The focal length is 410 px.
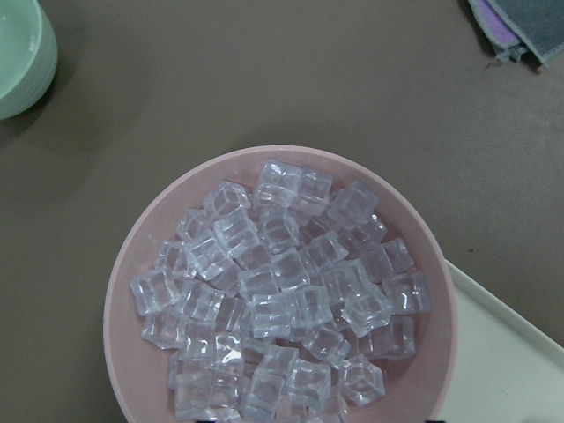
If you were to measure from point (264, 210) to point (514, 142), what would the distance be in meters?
0.216

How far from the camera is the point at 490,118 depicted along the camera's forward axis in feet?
1.110

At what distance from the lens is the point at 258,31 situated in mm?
378

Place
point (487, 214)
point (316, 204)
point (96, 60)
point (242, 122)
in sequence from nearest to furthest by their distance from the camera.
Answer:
1. point (316, 204)
2. point (487, 214)
3. point (242, 122)
4. point (96, 60)

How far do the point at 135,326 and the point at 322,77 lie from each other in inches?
9.96

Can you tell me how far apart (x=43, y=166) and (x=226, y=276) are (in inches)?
8.88

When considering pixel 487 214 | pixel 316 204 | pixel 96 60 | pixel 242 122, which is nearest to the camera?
pixel 316 204

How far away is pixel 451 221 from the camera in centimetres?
32.6

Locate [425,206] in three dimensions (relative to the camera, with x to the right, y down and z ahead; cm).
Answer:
(11.5, -0.3, 33.0)

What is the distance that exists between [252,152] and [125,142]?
0.174 meters

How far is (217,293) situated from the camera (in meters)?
0.278

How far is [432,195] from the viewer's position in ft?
1.088

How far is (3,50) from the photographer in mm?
393

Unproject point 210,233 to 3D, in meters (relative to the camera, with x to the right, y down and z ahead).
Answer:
(-0.049, 0.015, 0.271)

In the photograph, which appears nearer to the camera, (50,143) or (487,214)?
(487,214)

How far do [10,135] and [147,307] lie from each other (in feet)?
0.833

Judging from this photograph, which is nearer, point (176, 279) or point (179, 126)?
point (176, 279)

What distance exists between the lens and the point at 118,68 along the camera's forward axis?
0.387m

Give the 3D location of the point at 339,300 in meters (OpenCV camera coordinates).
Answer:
(0.037, 0.059, 0.267)

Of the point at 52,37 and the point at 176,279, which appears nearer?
the point at 176,279

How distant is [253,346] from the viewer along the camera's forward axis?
0.277m

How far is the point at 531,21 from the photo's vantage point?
0.345 meters

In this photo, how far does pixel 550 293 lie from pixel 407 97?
0.626 feet
